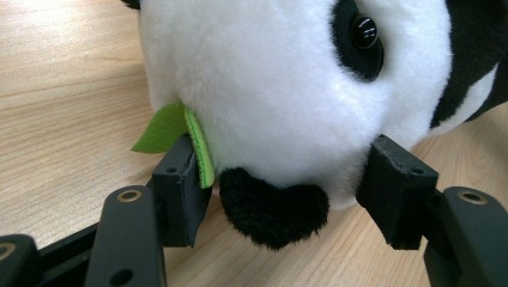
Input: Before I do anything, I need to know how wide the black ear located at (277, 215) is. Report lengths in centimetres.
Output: 1.9 cm
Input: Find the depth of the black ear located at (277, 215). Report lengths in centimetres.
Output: 8.7 cm
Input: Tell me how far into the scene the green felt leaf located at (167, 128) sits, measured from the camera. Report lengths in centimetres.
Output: 9.8 cm
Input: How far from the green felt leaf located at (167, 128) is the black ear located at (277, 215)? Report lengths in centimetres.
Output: 5.2 cm
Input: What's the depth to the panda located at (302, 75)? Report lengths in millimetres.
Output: 82 mm
